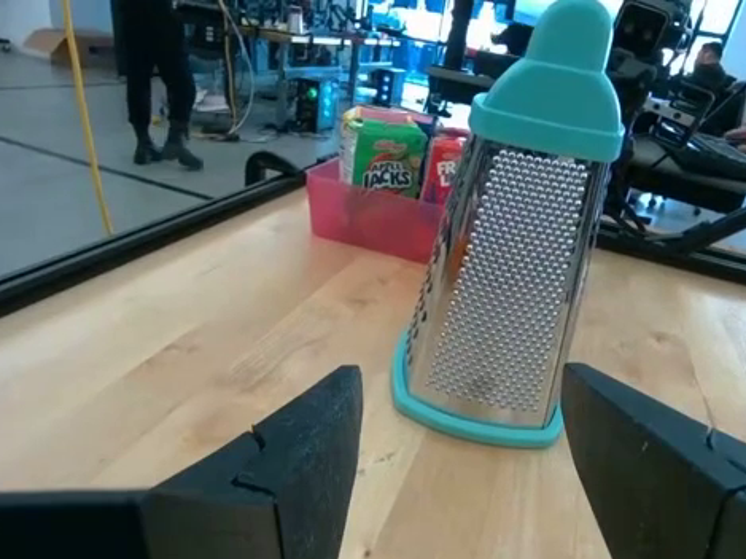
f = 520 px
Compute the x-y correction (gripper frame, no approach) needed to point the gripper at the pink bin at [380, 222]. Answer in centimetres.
It's 4.4 centimetres left and 6.1 centimetres down in the gripper's frame.
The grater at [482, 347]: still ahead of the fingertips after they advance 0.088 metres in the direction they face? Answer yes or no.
yes
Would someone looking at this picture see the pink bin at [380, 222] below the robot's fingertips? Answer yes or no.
No.
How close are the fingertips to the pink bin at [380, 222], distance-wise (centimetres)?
About 44.5 centimetres.
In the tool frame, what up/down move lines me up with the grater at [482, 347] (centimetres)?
The TCP, moving up or down in the tool frame to center on the grater at [482, 347], needs to go 7.9 centimetres down.
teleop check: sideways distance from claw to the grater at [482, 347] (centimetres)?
About 3.1 centimetres right.
